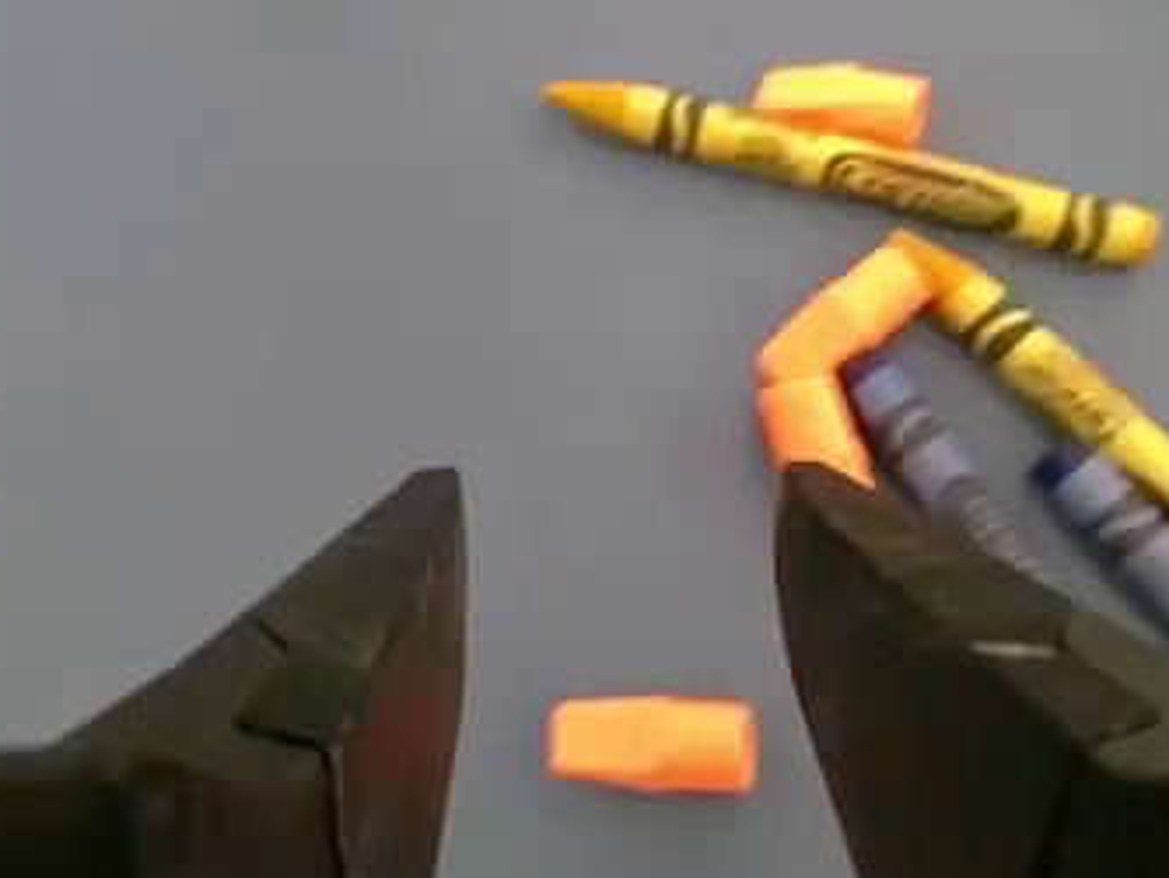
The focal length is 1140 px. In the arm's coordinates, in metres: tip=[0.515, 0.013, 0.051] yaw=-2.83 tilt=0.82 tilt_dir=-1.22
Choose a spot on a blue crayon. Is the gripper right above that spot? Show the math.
Blue crayon: at (1160, 568)
Where the gripper would land: (602, 637)
Gap right in the picture: about 0.073 m
Gap up in the picture: about 0.008 m
Picture right, in the arm's axes = (cos(yaw), sin(yaw)) = (cos(-2.83), sin(-2.83)) = (-0.952, -0.307)
Picture up, in the arm's axes = (-sin(yaw), cos(yaw)) = (0.307, -0.952)
Move = gap right * picture right + gap up * picture up = 0.073 * (-0.952, -0.307) + 0.008 * (0.307, -0.952) = (-0.067, -0.030) m
Target = tip + move = (0.515, 0.013) + (-0.067, -0.030) = (0.448, -0.017) m
Length of the move = sqrt((-0.067)^2 + (-0.030)^2) = 0.073 m
Lined up (within 0.02 m)? 0.073 >= 0.02, so no
